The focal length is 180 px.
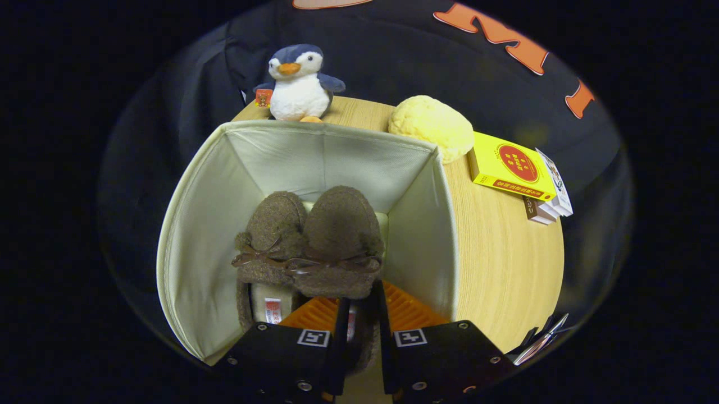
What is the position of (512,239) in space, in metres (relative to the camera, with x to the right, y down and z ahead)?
(0.339, 0.081, 0.321)

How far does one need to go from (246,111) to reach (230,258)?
1.511ft

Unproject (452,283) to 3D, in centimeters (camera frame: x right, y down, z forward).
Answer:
(5.1, 5.0, 9.2)

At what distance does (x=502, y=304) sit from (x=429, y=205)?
0.36 meters

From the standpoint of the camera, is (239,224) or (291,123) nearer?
(291,123)

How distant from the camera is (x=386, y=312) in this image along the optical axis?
0.09m

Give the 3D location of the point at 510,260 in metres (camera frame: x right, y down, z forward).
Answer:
(0.322, 0.130, 0.300)

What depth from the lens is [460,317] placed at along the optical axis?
0.24 m

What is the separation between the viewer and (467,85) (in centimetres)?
35.2

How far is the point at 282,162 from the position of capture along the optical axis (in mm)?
162

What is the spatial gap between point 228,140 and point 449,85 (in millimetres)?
567

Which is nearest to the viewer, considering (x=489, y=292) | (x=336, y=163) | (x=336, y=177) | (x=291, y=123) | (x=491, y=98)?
(x=291, y=123)

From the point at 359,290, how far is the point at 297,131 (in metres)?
0.14

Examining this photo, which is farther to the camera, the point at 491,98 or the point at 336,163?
the point at 491,98

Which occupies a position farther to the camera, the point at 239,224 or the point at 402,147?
the point at 239,224

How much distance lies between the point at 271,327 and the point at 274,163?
0.16m

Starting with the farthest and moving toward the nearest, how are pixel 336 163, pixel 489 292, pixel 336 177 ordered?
pixel 489 292, pixel 336 177, pixel 336 163

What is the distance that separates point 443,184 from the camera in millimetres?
120

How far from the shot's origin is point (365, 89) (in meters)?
0.47

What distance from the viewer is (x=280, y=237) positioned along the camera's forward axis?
0.520 feet

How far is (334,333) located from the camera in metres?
0.07

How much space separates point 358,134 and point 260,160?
10.8cm

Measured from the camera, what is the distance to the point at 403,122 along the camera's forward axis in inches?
11.33
